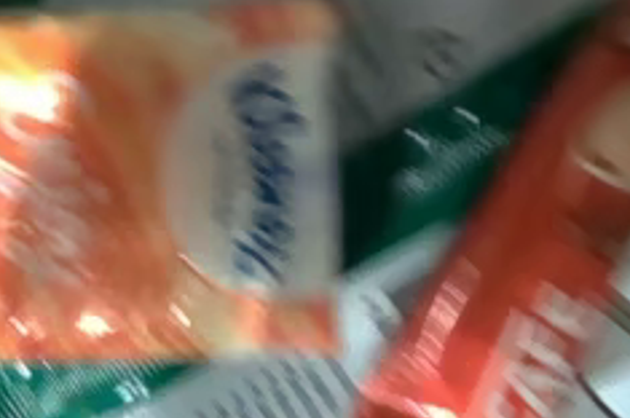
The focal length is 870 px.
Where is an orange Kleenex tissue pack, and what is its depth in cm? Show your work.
Location: (87, 196)
Opposite edges: (76, 16), (91, 356)
Apparent size = sqrt((91 - 76)**2 + (356 - 16)**2) = 340 px
True size ~ 4.9 cm
Depth = focal length * true size / apparent size = 870 * 4.9 / 340 = 12.5 cm
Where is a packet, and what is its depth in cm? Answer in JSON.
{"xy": [467, 387], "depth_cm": 14.0}
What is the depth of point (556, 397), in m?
0.141
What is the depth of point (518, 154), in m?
0.140
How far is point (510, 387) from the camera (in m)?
0.140
